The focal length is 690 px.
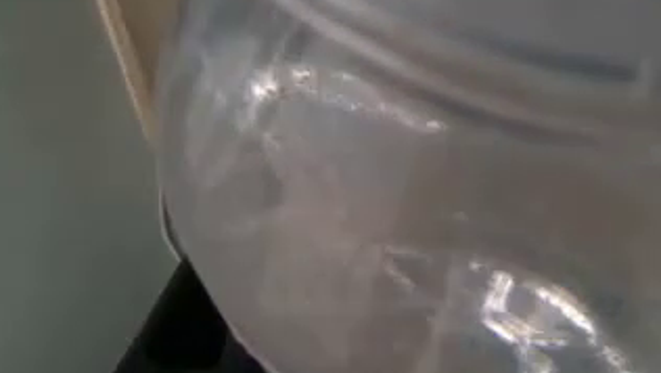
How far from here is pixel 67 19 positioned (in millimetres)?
1637

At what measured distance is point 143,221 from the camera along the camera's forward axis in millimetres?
1290

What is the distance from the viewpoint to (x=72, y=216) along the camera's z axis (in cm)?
130.6

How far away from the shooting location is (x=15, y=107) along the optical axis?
1.476 metres

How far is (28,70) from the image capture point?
60.72 inches

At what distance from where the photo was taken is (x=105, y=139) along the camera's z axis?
143.5 centimetres

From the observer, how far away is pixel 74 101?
58.23 inches

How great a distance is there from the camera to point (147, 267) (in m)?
1.220
